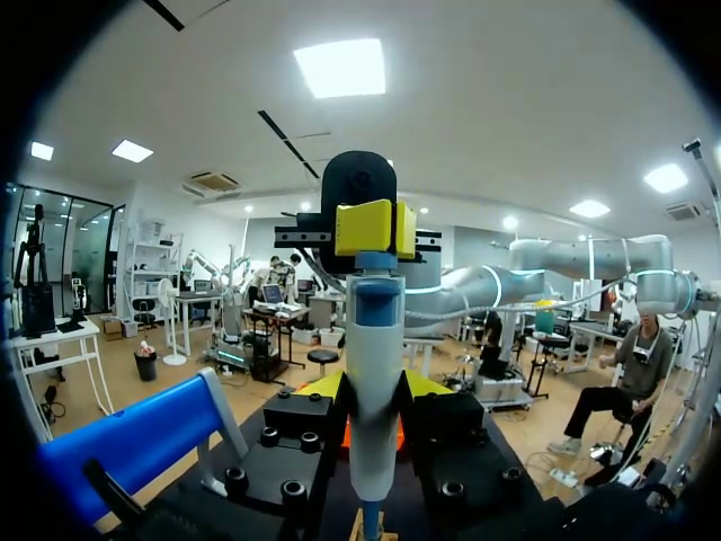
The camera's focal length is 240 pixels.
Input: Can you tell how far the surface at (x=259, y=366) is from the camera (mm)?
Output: 2316 mm
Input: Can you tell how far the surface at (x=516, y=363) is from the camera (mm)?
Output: 2354 mm
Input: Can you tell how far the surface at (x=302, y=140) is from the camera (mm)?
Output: 2255 mm
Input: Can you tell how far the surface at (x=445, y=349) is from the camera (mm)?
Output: 4026 mm
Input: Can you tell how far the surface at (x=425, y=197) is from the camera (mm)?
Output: 3716 mm
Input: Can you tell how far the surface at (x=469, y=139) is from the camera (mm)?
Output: 1995 mm
